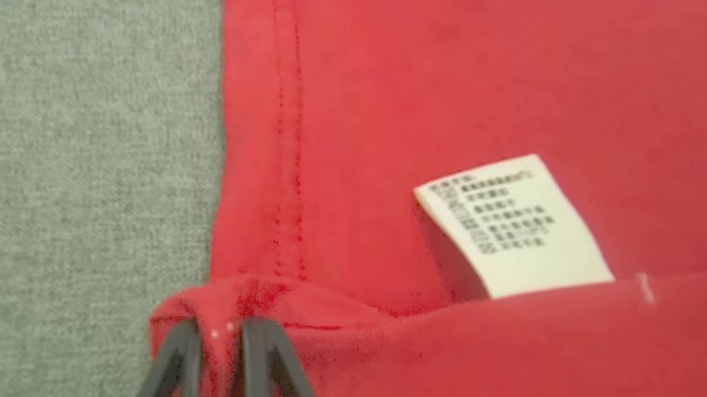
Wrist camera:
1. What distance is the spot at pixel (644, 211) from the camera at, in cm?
About 15.3 centimetres.
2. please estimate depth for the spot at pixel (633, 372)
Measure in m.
About 0.115 metres.
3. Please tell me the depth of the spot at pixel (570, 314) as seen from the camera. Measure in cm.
About 11.9 centimetres.
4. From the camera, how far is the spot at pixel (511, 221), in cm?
About 13.9 centimetres.
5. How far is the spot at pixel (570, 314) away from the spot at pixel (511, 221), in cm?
About 2.5 centimetres.
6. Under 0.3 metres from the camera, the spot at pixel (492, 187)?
Yes.
